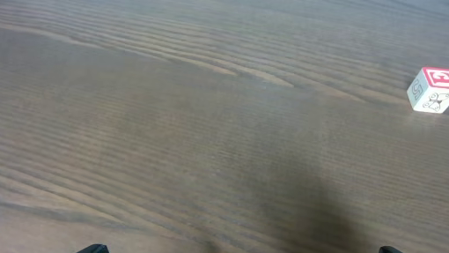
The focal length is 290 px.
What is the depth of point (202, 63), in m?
0.312
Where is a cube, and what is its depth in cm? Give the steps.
Pixel: (434, 91)
Edges: (432, 112), (437, 68)
Span in the image = √((437 − 432)² + (112 − 68)²) = 44 px
Actual span ≈ 4.2 cm
Depth = focal length × actual span / span in the image = 290 × 4.2 / 44 = 27.7 cm
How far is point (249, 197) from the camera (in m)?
0.222
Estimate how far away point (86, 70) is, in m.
0.298
